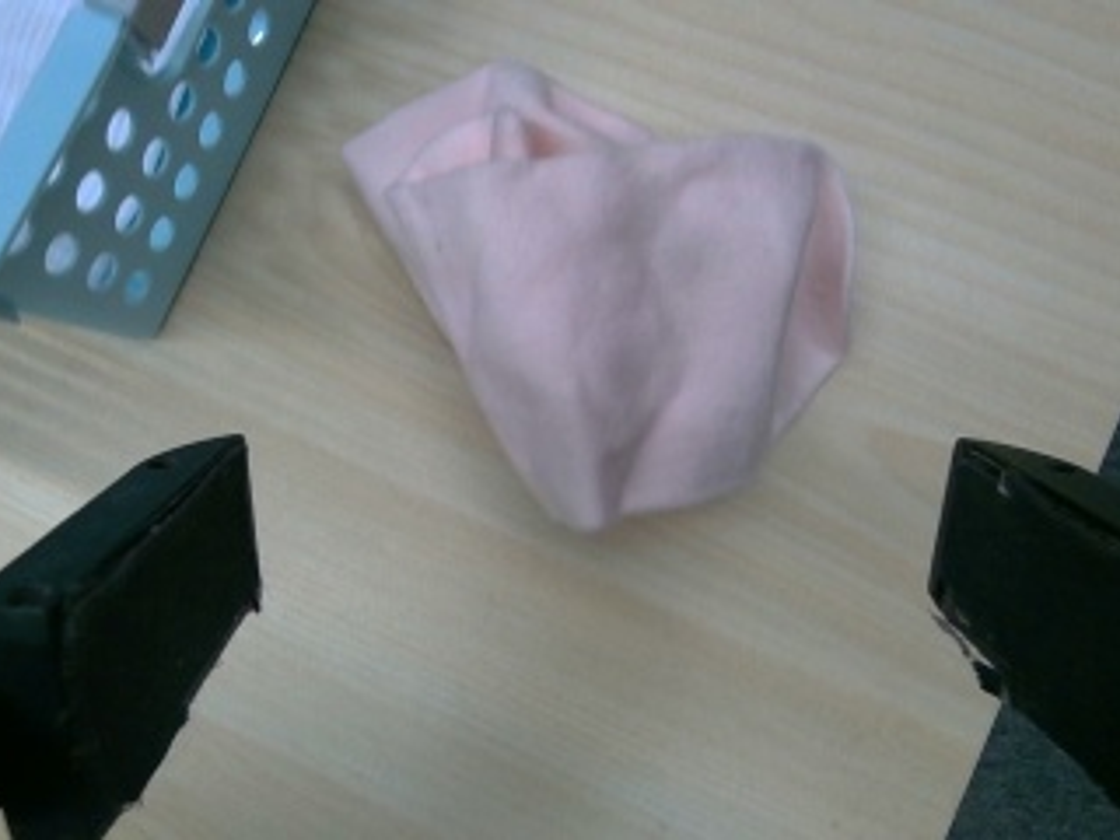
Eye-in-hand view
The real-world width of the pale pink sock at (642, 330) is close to 10.8 centimeters.
